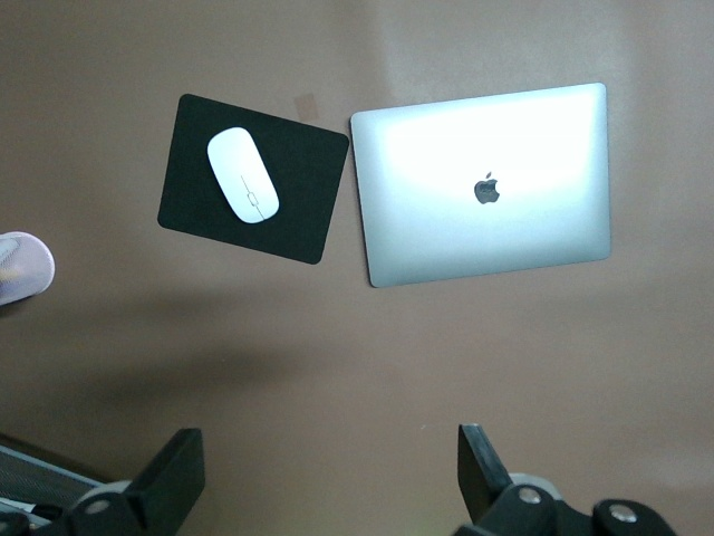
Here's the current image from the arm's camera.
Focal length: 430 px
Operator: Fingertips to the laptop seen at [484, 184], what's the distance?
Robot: It measures 16.8 in.
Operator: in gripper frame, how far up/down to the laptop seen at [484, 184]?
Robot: It's 5.4 in up in the gripper's frame.
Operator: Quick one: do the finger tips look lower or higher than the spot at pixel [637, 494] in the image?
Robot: The finger tips are higher in the image.
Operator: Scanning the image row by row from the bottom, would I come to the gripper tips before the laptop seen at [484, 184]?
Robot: Yes.
